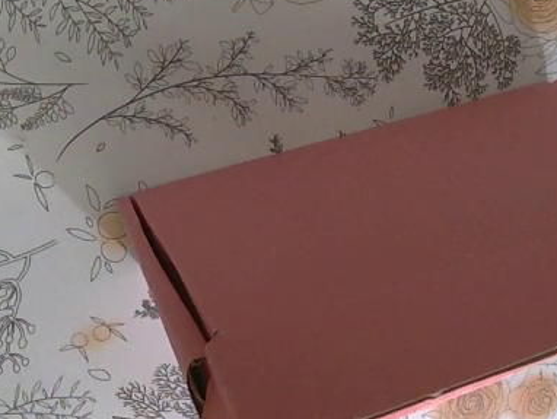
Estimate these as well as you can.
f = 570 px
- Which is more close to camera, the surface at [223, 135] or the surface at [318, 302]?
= surface at [318, 302]
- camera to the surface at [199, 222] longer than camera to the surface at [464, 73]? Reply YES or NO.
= NO
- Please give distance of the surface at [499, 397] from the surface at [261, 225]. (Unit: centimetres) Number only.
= 19.8
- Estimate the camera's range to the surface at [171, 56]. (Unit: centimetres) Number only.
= 21.5
